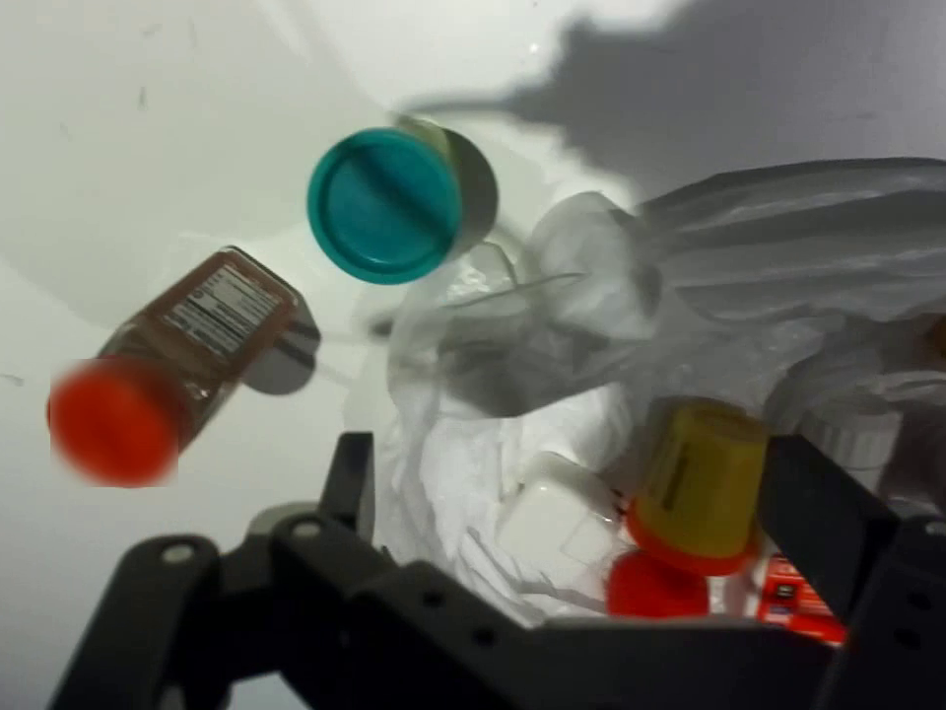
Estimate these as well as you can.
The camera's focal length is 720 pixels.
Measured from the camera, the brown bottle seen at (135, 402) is 22cm away.
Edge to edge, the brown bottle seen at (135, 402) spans 4cm.
